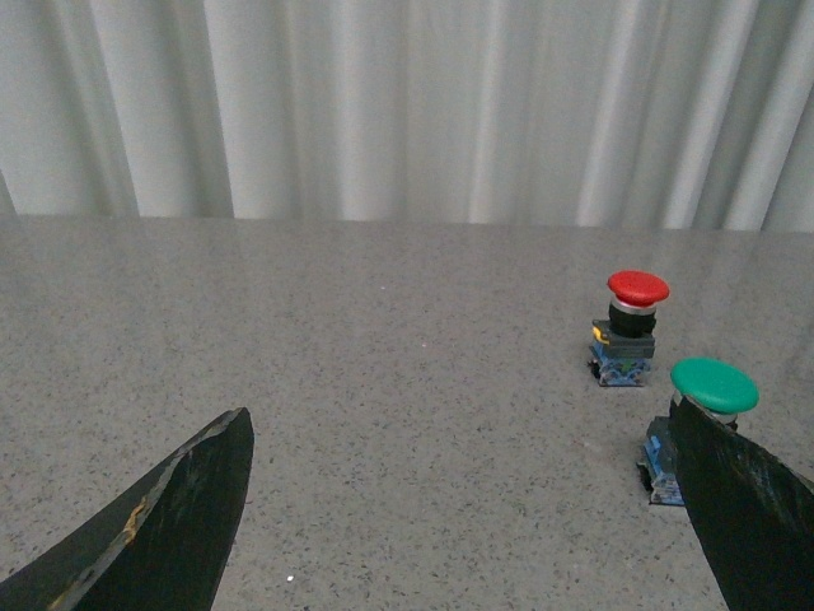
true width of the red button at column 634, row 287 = 0.037 metres
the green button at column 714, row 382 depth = 0.243 metres
